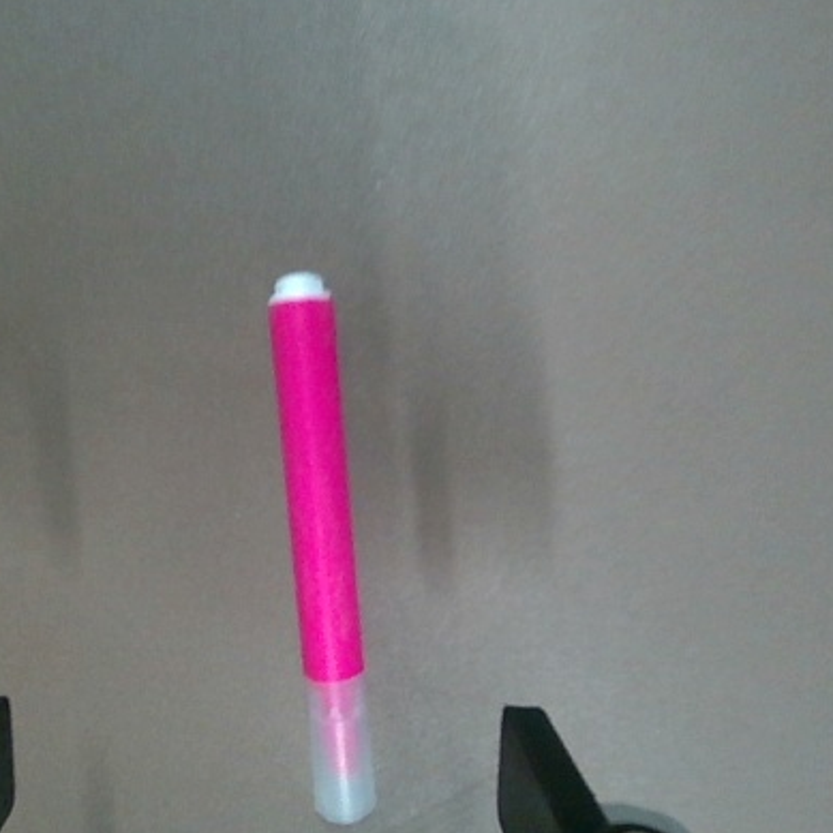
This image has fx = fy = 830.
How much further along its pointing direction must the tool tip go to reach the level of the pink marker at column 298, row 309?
0.034 m in the pointing direction.

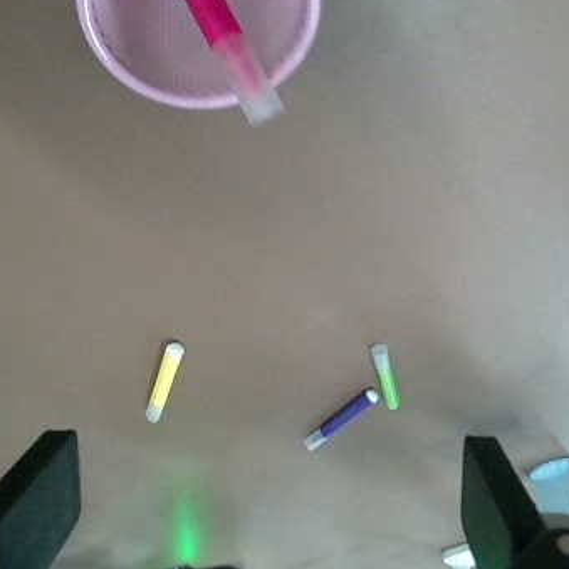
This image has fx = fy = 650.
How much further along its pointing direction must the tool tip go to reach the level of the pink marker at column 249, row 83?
0.108 m in the pointing direction.

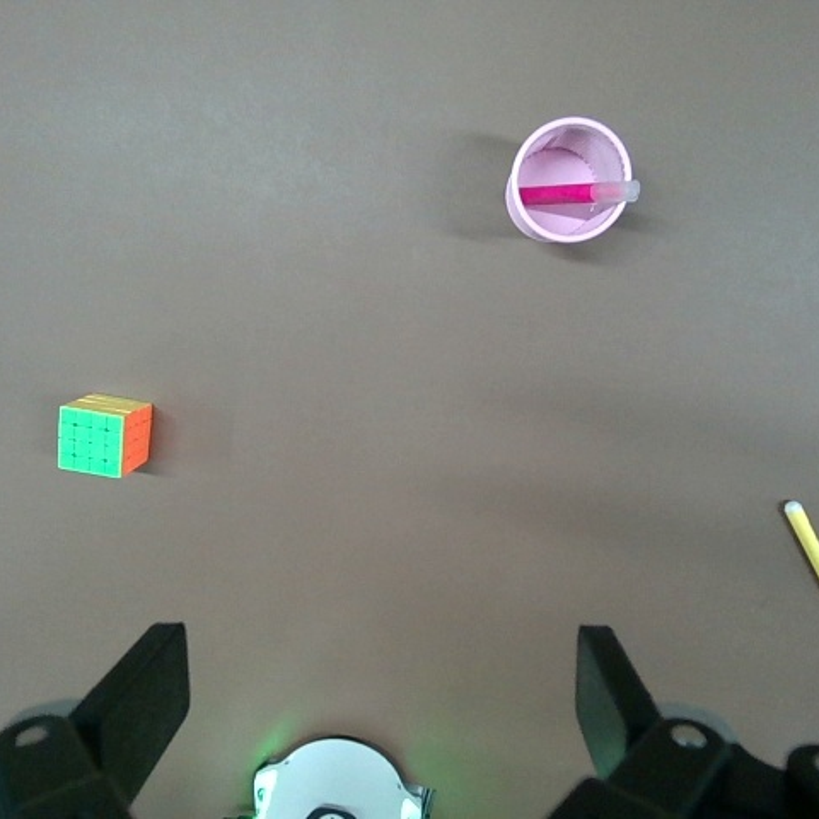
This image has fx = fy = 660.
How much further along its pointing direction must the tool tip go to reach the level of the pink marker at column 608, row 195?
0.348 m in the pointing direction.

